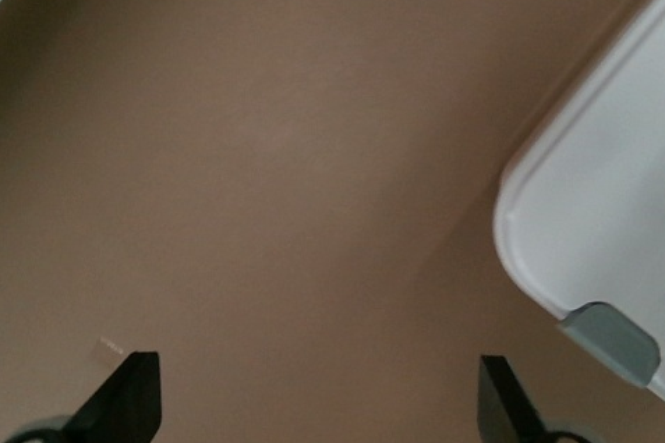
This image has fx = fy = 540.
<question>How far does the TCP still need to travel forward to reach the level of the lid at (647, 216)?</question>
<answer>approx. 17.3 centimeters</answer>
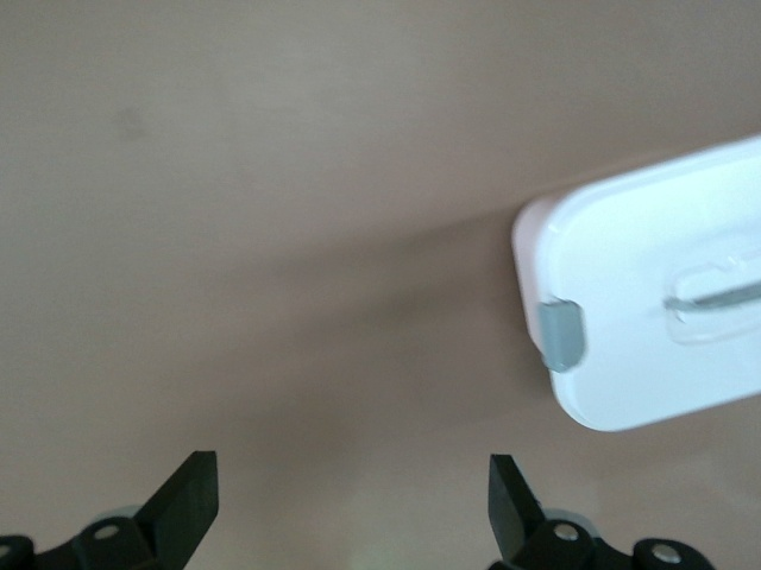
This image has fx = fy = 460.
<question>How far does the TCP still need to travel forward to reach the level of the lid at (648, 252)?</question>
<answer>approx. 22.9 centimeters</answer>
